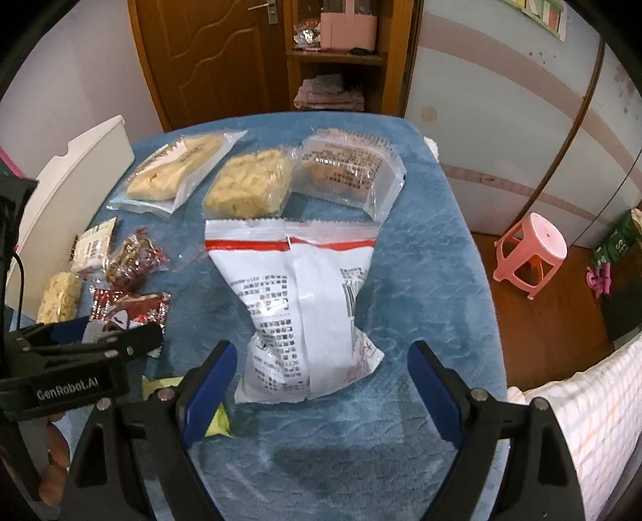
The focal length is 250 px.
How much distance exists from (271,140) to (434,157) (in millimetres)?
208

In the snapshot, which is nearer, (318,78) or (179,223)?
(179,223)

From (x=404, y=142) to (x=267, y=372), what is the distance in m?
0.309

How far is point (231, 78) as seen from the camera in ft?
3.059

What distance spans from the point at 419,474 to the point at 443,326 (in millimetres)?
104

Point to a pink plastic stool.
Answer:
[534, 253]

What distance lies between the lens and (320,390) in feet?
0.355

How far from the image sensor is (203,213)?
209mm

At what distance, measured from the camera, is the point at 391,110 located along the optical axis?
57.6cm

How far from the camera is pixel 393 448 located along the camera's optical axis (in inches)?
4.63

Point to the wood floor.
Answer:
(534, 321)

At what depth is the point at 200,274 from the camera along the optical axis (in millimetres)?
178

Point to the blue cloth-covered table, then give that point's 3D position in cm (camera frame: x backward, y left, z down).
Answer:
(441, 281), at (-17.4, -9.3, 0.4)

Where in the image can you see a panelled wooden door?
(213, 60)

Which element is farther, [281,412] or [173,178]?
[173,178]

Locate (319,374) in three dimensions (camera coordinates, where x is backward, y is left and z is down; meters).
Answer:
(-0.102, 0.001, 0.043)

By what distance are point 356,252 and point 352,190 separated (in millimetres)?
92

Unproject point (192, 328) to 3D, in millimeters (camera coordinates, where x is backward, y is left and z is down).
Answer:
(-156, 92, 37)

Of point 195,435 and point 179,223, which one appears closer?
point 195,435

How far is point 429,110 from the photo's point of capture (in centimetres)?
56.7

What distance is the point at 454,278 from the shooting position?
17.5 centimetres
